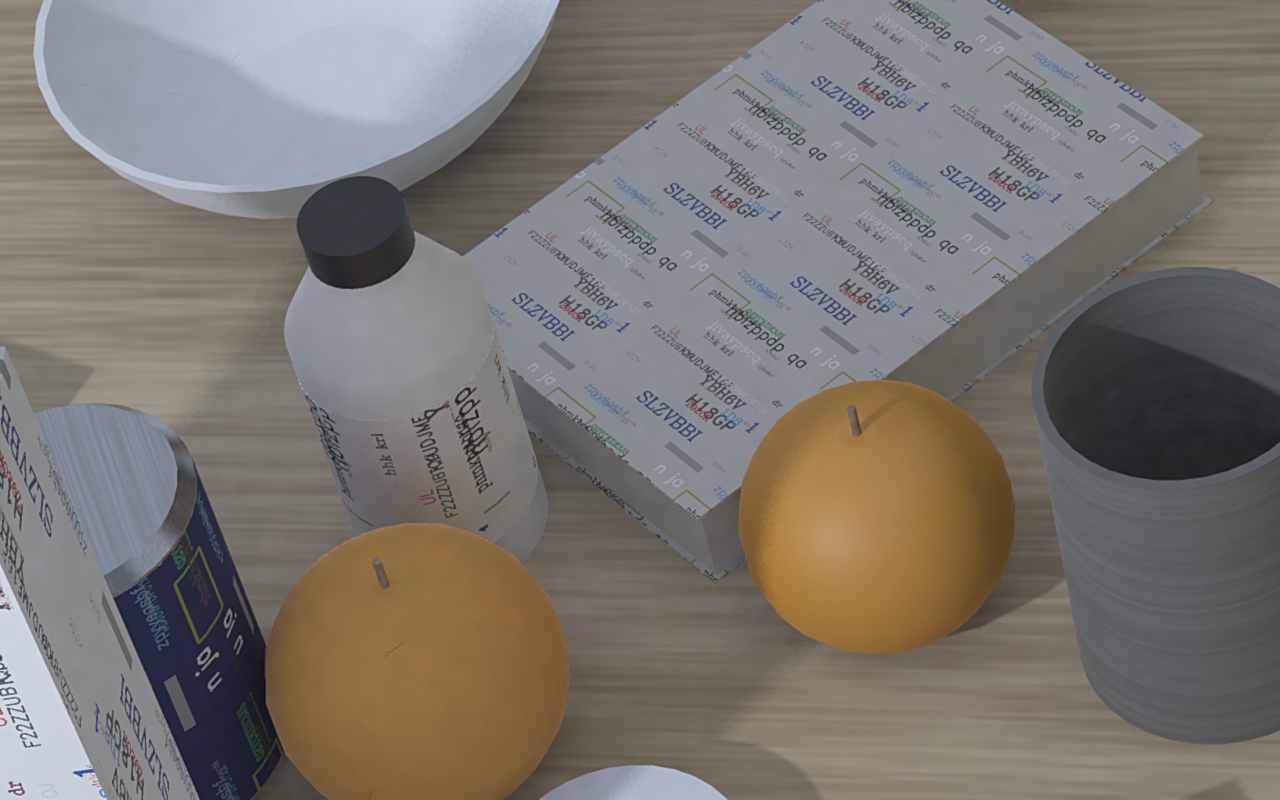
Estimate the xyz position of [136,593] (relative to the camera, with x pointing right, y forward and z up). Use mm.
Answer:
(-131, 1189, -50)

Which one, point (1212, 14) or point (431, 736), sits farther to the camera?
point (1212, 14)

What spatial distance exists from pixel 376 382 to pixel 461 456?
0.133 ft

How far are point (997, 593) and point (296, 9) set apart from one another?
348 millimetres

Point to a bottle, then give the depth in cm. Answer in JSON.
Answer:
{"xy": [408, 374], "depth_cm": 124.0}

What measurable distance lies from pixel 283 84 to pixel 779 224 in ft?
0.660

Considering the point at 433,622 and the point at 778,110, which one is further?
the point at 778,110

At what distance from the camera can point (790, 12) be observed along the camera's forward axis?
1.442m

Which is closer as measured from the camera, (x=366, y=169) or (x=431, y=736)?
(x=431, y=736)

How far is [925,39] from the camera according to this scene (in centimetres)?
138.0

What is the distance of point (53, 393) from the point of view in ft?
4.560

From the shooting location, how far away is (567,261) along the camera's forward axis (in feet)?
4.414

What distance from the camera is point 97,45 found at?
1.445 m

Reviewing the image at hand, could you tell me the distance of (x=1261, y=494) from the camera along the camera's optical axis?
114.9 cm

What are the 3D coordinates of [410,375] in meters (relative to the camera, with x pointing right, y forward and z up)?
(-0.062, 1.240, 0.007)

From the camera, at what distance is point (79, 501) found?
1.204 m

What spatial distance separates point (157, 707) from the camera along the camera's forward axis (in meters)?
1.115

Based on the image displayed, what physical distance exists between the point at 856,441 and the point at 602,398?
0.110 m
